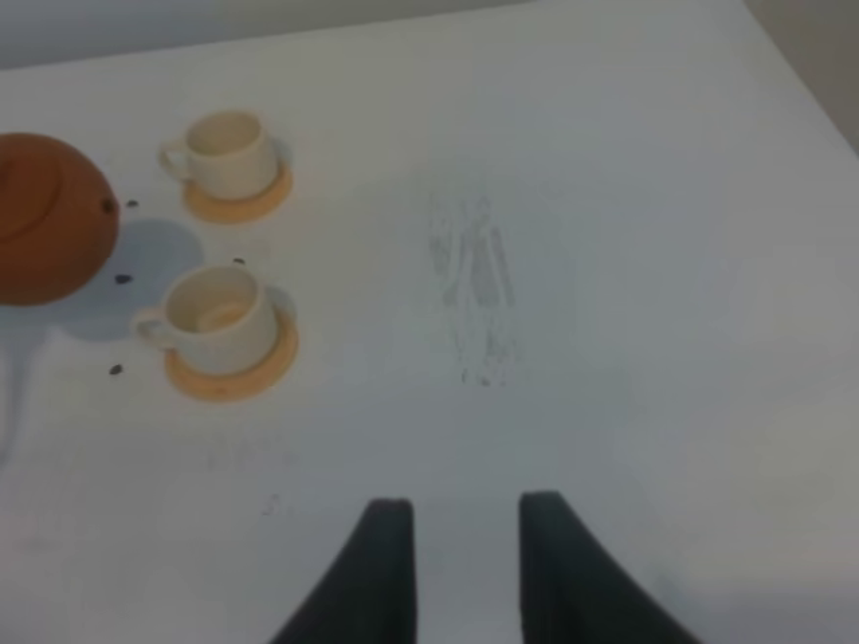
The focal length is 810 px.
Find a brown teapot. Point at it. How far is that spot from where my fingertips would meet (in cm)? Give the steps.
Where the fingertips would meet: at (458, 534), depth ≈ 12.0 cm
Brown teapot: at (42, 223), depth ≈ 34.4 cm
Ahead = object depth − fingertip depth = 34.4 − 12.0 = 22.4 cm
Right of the fingertips ≈ -16.6 cm
Down from the fingertips ≈ -7.4 cm
Distance = √(ahead² + right² + down²) = √(22.4² + (-16.6)² + (-7.4)²) = 28.8 cm
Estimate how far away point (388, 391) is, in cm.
41.7
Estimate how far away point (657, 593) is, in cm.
33.7
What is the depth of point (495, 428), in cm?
39.6
